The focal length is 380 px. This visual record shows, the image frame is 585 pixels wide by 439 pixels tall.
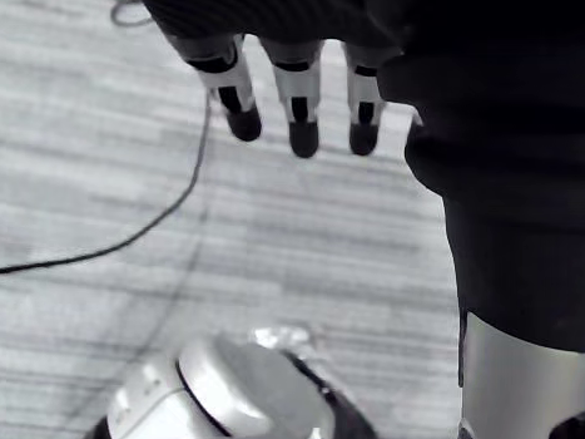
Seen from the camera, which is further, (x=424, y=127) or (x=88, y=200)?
(x=88, y=200)

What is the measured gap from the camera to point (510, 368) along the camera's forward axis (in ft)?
0.200

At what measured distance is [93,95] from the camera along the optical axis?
0.647m

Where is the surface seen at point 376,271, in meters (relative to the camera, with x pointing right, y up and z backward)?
(0.129, -0.080, -0.570)

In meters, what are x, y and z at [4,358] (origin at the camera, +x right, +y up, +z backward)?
(-0.336, -0.163, -0.491)

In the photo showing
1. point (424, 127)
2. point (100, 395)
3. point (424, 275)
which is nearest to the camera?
point (424, 127)

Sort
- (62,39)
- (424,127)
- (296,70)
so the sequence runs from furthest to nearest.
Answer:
1. (62,39)
2. (296,70)
3. (424,127)

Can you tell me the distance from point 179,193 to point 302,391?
0.397 metres

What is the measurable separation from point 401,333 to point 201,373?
38.1 centimetres

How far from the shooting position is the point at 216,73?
14.6 cm

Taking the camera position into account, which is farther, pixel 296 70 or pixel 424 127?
pixel 296 70

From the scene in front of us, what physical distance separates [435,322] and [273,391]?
375mm

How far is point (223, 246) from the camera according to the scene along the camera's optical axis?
22.30 inches

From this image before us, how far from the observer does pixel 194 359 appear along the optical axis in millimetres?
233

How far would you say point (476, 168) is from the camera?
49mm

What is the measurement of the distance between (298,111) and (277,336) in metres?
0.406

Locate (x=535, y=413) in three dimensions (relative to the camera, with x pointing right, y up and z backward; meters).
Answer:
(0.042, -0.033, -0.061)

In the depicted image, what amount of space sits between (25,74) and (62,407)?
50.1cm

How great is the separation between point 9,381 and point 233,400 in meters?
0.402

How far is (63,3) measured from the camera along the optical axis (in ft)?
2.348

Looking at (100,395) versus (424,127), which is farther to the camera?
(100,395)

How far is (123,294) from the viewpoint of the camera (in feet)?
1.741

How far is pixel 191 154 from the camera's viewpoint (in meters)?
0.621
